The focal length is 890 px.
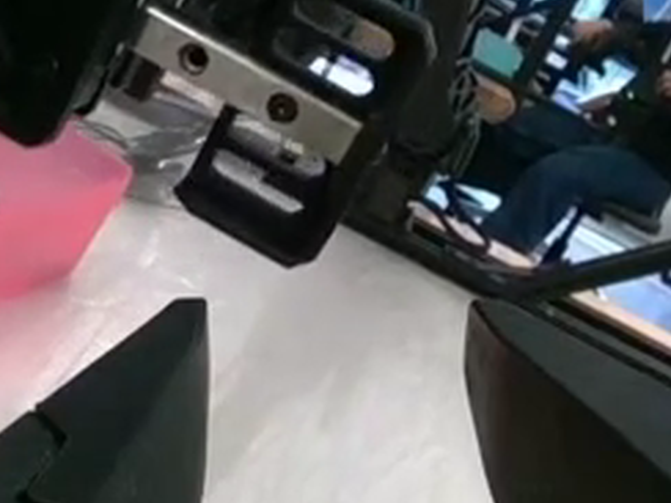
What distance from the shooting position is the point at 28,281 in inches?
17.94

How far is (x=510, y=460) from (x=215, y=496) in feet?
1.09

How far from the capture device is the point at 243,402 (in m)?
0.48

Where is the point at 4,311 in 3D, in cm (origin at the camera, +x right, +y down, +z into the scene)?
(-16.7, 3.0, 43.8)

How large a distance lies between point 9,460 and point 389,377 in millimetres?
522

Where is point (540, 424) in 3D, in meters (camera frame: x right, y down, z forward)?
(0.019, 0.016, 0.088)

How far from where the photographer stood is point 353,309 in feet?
2.12

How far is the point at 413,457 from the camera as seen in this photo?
0.52m

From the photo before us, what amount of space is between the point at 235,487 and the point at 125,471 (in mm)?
365

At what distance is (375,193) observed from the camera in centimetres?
79.4

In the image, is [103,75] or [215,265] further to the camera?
[215,265]

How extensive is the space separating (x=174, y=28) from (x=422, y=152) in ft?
1.99

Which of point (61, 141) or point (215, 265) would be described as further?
point (215, 265)

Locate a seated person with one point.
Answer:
[661, 119]

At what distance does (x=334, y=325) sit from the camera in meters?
0.60

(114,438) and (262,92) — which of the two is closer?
(114,438)

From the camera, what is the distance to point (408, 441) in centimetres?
52.6

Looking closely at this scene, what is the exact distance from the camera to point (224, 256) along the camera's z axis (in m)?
0.61
